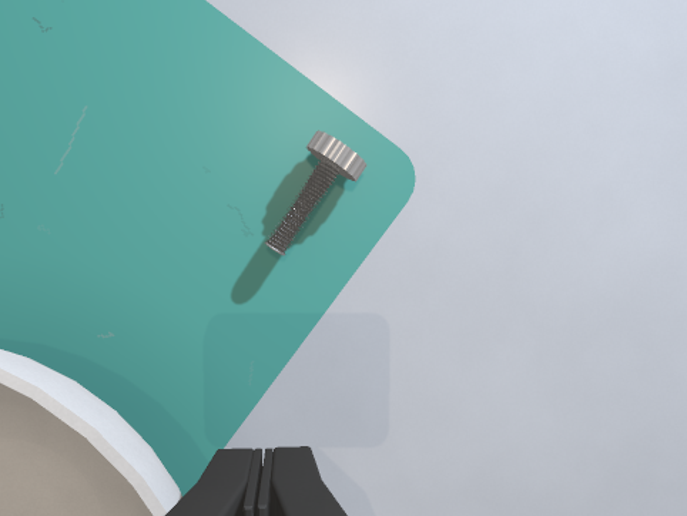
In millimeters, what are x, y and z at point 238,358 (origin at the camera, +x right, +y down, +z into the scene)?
(-37, 35, 178)

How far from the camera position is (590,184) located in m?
0.184

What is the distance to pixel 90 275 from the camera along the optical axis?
0.173 meters

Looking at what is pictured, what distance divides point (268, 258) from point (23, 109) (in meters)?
0.095

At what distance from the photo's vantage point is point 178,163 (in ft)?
0.566

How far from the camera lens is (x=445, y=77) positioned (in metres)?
0.178

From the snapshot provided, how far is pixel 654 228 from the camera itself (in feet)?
0.611

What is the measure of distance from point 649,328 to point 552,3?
0.115m

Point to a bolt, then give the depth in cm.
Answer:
(317,186), 16.4 cm

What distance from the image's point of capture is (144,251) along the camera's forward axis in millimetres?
173

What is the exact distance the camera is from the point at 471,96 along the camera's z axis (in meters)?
0.179

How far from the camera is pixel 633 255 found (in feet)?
0.611

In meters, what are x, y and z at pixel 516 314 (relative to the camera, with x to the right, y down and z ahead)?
(0.060, 0.020, 0.185)

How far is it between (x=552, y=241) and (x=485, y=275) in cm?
2.6
